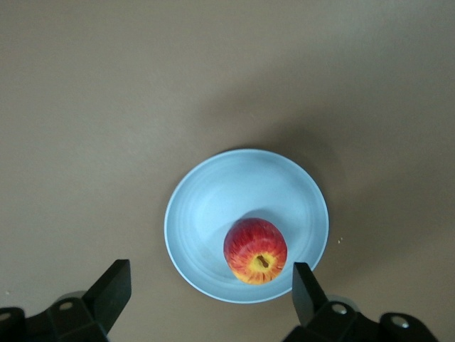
closer to fingertips, the apple at (x=254, y=249) vs the blue plate at (x=237, y=184) - The apple.
